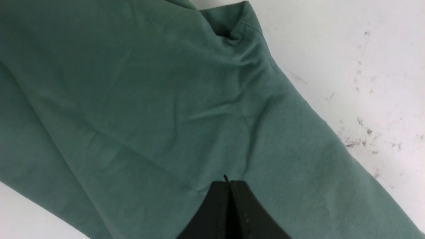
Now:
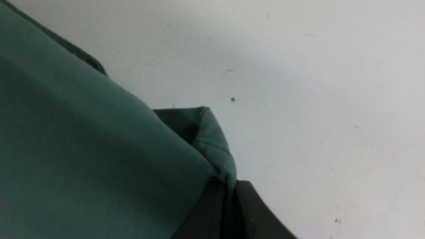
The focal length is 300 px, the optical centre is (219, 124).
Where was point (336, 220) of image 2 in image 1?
[365, 34]
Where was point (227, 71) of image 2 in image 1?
out of view
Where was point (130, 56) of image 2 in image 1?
out of view
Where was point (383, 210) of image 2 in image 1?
[408, 25]
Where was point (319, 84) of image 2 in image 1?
out of view
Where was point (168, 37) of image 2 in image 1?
out of view
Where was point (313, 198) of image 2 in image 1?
[348, 17]
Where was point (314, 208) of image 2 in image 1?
[348, 25]
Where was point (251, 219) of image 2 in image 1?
on the gripper
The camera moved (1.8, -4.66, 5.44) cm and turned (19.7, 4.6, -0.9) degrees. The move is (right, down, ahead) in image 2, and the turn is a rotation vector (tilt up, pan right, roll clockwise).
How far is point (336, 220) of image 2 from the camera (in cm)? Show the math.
Same point in image 1: (365, 34)
Lens distortion: small
Without the rotation = (365, 34) rotated by (-19.7, -4.6, 0.9) degrees = (332, 143)
Disparity in y = 143 - 220 = -77 px
Pixels from centre = 143 - 124 = 19 px
Depth = (focal length * move down - pixels from centre * move ahead) / disparity = (300 * (-4.66) - 19 * 5.44) / (-77) = (-1398 - 103.36) / (-77) = -1501.36 / (-77) = 19.5 cm
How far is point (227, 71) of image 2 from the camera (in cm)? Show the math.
Same point in image 1: out of view, so can't triangulate
Estimated depth: about 24.4 cm
